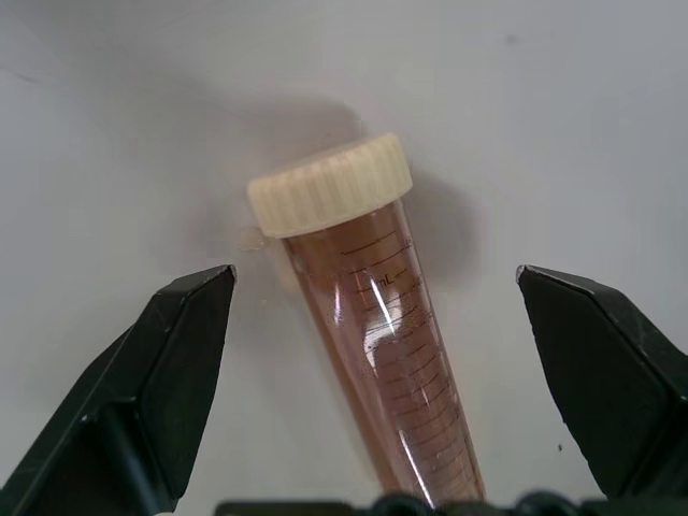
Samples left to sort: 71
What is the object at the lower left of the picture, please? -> It is one of the gripper's fingers.
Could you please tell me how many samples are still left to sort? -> 71 samples.
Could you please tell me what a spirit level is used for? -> It is used to check whether a surface is level or upright.
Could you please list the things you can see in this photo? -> A capped tube and black gripper fingers.
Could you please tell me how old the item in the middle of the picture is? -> I'm sorry, but I can't tell its age from a photo.
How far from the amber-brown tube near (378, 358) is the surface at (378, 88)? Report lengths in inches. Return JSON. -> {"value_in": 2.7}
